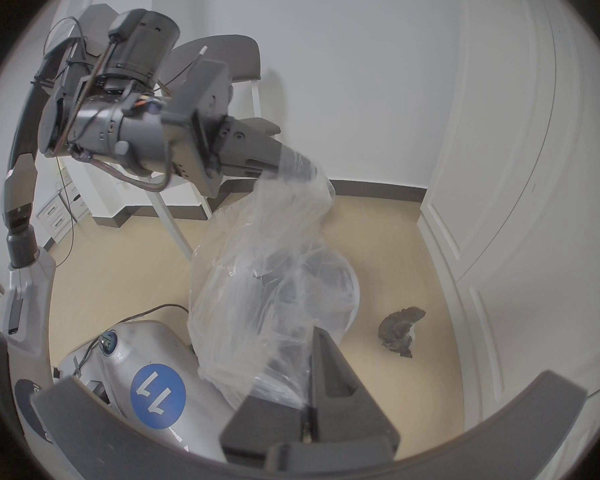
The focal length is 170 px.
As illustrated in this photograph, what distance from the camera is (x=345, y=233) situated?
2.369 ft

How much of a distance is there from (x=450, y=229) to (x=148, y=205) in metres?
1.536

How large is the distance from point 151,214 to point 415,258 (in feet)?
4.925

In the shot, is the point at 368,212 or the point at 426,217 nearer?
the point at 426,217

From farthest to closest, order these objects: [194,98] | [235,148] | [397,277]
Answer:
[397,277], [235,148], [194,98]

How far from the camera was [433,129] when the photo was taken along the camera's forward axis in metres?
0.583

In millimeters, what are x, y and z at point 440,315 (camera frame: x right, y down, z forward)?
(442, 239, 423)

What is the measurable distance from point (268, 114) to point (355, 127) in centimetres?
41.5

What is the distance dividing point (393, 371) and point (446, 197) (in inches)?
22.54

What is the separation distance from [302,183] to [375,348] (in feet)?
1.544

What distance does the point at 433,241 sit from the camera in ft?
1.884

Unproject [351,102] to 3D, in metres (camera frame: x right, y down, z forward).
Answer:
(0.220, -0.592, 0.607)

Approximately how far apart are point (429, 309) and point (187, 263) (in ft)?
2.984

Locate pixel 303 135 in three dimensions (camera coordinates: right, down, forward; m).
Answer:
(0.015, -0.501, 0.751)

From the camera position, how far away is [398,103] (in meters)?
0.556

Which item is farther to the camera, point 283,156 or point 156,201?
point 156,201

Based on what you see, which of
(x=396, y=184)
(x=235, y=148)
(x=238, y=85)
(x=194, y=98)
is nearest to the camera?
(x=194, y=98)

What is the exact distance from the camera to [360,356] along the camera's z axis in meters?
0.384

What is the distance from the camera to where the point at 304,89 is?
603mm

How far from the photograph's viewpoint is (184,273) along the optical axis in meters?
0.611

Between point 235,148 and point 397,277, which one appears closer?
point 235,148

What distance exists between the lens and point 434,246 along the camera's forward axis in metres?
0.569

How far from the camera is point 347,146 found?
2.463 feet
